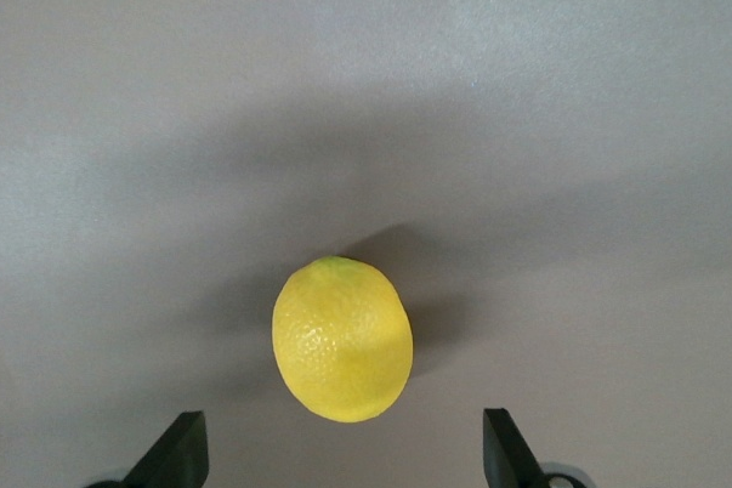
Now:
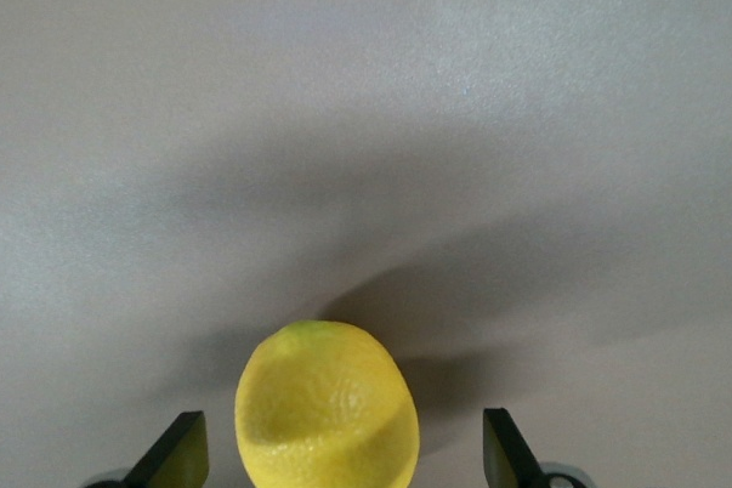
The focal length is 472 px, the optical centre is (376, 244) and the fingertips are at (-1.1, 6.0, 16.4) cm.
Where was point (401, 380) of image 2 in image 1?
[401, 308]
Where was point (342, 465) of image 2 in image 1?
[358, 362]
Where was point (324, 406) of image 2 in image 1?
[346, 319]
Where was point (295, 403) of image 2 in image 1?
[324, 316]
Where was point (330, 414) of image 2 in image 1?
[351, 325]
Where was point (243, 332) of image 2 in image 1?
[273, 266]
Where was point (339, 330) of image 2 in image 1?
[359, 265]
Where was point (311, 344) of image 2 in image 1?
[338, 273]
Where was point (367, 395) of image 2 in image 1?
[379, 315]
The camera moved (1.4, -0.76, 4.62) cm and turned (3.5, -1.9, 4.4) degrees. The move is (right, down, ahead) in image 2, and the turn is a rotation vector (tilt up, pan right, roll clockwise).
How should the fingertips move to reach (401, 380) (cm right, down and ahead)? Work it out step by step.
Match in image 1: (401, 308)
Lens distortion: small
With the camera's turn undone = (401, 308) rotated by (-3.5, 1.9, -4.4) degrees = (423, 335)
Parallax in y = 335 - 380 = -45 px
Pixels from centre = 335 - 244 = 91 px
Depth = (focal length × move down - pixels from centre × move ahead) / parallax = (472 × (-0.76) - 91 × 4.62) / (-45) = (-358.72 - 420.42) / (-45) = -779.14 / (-45) = 17.3 cm
Right of the camera = (x - centre x) × depth / focal length = (401 - 376) × 17.3 / 472 = 0.9 cm
Down from the camera = (y - centre y) × depth / focal length = (380 - 244) × 17.3 / 472 = 5.0 cm
From the fingertips = (right, down, depth) - fingertips = (0.9, 5.0, 17.3) - (-1.1, 6.0, 16.4) = (2.0, -1.0, 0.9) cm
Would the fingertips close on that exact spot? maybe
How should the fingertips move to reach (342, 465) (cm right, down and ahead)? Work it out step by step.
Match in image 1: (358, 362)
Lens distortion: small
With the camera's turn undone = (358, 362) rotated by (-3.5, 1.9, -4.4) degrees = (384, 394)
Parallax in y = 394 - 465 = -71 px
Pixels from centre = 394 - 244 = 150 px
Depth = (focal length × move down - pixels from centre × move ahead) / parallax = (472 × (-0.76) - 150 × 4.62) / (-71) = (-358.72 - 693) / (-71) = -1051.72 / (-71) = 14.8 cm
Right of the camera = (x - centre x) × depth / focal length = (342 - 376) × 14.8 / 472 = -1.1 cm
Down from the camera = (y - centre y) × depth / focal length = (465 - 244) × 14.8 / 472 = 6.9 cm
From the fingertips = (right, down, depth) - fingertips = (-1.1, 6.9, 14.8) - (-1.1, 6.0, 16.4) = (0.0, 0.9, -1.6) cm
Would the fingertips close on that exact spot? yes
